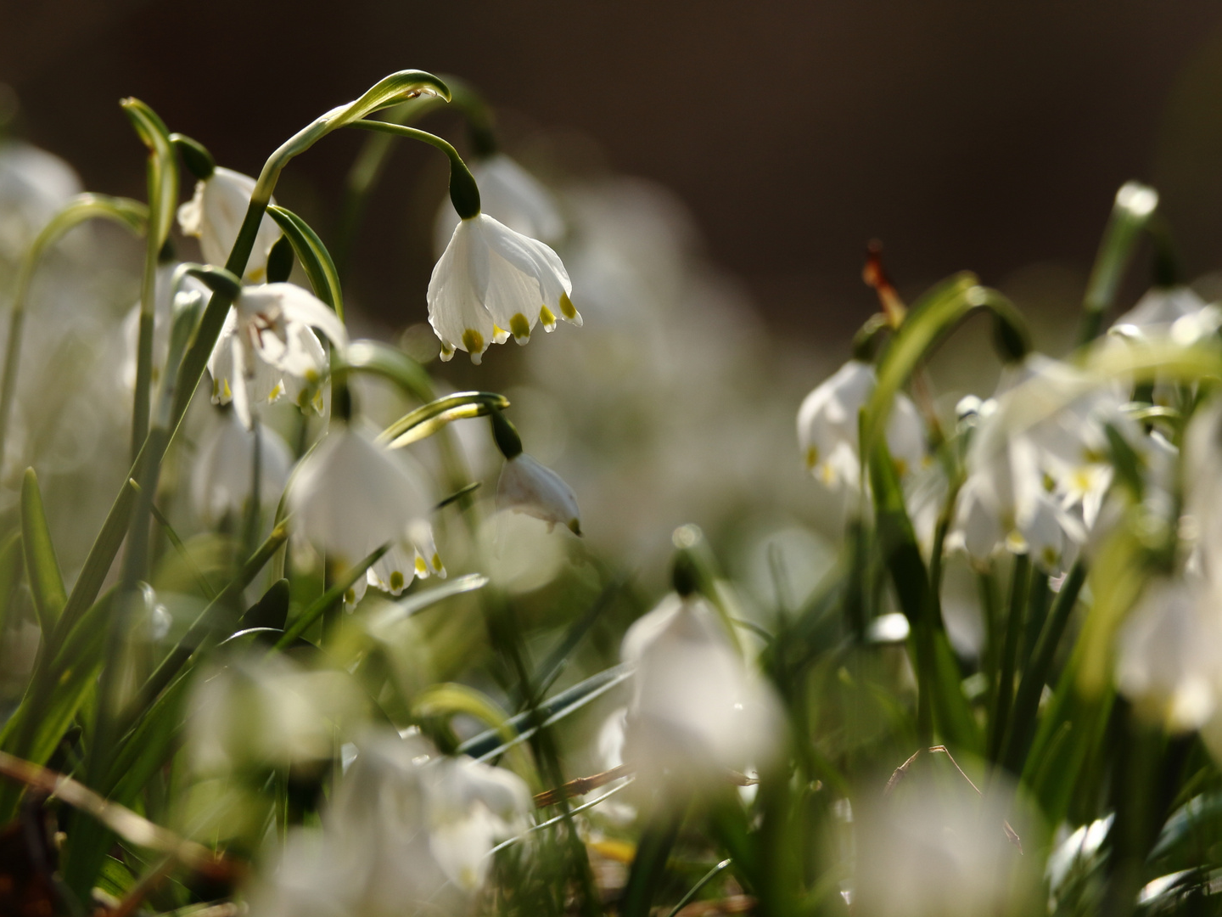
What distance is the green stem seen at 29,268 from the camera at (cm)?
around 29.6 cm

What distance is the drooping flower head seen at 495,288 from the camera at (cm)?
around 25.5 cm

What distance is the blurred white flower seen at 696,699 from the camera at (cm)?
around 21.8 cm

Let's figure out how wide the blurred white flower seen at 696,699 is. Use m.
around 0.024 m

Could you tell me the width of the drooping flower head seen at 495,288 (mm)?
around 22 mm

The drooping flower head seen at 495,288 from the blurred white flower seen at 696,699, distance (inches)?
around 2.9 in

